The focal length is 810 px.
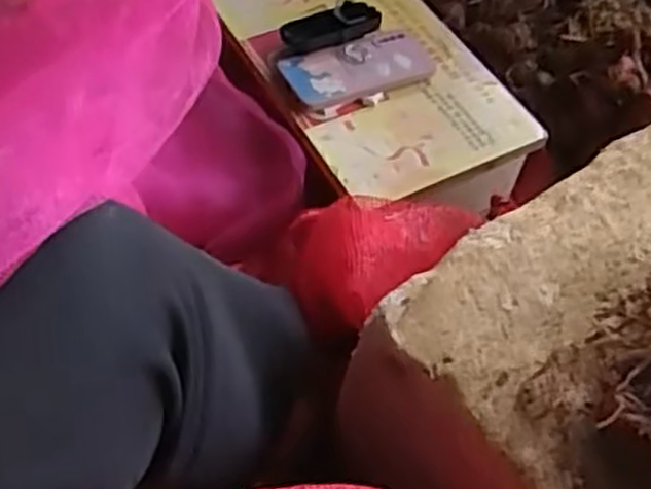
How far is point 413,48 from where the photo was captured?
0.907m

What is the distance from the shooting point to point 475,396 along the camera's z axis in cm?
54.1

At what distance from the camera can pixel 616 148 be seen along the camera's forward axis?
0.682 meters

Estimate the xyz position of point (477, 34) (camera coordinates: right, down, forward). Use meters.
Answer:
(0.201, -0.279, 1.079)

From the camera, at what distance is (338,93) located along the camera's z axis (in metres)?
0.850

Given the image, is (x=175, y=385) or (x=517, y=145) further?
(x=517, y=145)

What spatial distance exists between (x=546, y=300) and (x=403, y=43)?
423mm

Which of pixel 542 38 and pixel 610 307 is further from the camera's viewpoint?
pixel 542 38

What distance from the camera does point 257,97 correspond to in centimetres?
87.0

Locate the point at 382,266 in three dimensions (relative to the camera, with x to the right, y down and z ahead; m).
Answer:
(0.046, 0.018, 0.674)

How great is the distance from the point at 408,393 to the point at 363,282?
122 mm

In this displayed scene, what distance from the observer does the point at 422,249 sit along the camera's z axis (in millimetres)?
713

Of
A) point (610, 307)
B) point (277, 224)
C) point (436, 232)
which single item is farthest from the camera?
point (277, 224)

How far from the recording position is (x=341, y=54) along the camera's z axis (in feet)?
2.856

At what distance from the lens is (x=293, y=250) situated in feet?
2.600

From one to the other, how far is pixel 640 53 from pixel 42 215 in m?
0.885

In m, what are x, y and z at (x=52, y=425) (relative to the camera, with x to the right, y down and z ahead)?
(-0.121, 0.080, 0.354)

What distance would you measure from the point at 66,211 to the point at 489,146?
1.846 feet

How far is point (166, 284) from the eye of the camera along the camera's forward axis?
1.309 feet

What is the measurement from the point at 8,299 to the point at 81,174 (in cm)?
6.6

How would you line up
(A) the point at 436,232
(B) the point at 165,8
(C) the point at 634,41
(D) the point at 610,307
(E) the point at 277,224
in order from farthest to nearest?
(C) the point at 634,41
(E) the point at 277,224
(A) the point at 436,232
(D) the point at 610,307
(B) the point at 165,8

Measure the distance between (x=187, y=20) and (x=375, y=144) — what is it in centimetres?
46.3

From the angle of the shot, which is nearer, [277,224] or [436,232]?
[436,232]
